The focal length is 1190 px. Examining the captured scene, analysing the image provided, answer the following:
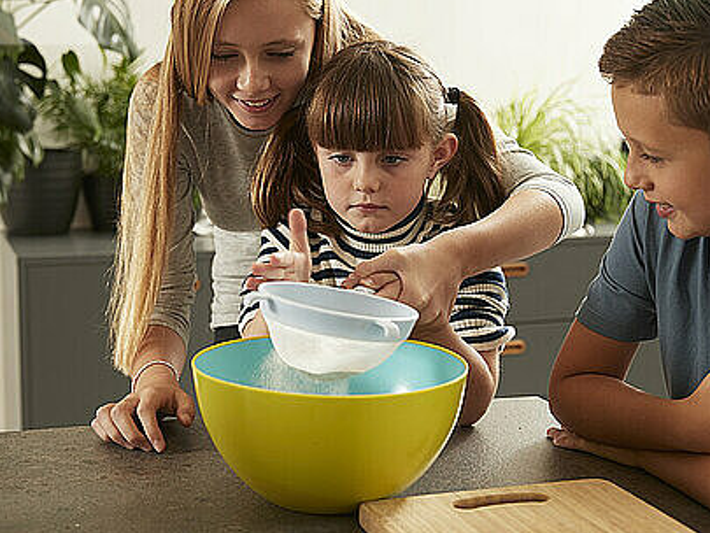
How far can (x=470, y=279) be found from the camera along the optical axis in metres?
1.62

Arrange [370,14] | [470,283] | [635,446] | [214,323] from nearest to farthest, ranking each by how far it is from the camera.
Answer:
[635,446], [470,283], [214,323], [370,14]

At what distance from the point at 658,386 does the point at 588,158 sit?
0.73 meters

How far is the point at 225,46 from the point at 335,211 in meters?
0.27

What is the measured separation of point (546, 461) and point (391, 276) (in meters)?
0.27

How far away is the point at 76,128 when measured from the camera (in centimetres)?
332

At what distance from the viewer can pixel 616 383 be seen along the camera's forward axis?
1382mm

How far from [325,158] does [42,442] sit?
0.49 meters

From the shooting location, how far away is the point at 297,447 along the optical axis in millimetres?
1084

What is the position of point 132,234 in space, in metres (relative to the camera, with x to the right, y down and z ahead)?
(-0.32, -0.05, 1.72)

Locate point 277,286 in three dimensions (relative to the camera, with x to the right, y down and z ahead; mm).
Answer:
(-72, 19, 1115)

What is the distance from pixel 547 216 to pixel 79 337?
1.83m

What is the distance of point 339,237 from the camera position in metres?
1.61

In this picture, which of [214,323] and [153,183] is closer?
[153,183]

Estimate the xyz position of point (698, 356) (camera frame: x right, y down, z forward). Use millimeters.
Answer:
(393, 103, 1354)

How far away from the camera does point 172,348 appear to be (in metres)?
1.63

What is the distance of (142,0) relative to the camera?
349 cm

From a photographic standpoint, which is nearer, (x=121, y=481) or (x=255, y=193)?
(x=121, y=481)

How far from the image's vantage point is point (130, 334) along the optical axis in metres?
1.64

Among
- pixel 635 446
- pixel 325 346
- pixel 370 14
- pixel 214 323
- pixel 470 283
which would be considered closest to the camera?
pixel 325 346

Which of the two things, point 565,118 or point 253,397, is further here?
point 565,118

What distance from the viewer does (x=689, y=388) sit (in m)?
1.39

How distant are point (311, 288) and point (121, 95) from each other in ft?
7.67
